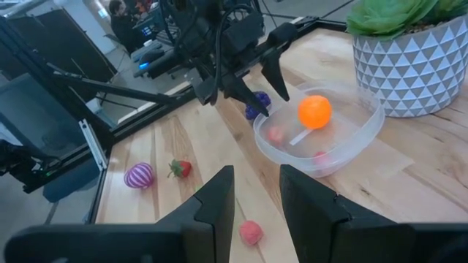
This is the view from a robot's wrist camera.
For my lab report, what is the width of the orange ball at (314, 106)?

~0.050 meters

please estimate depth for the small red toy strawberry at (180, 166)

~0.443 meters

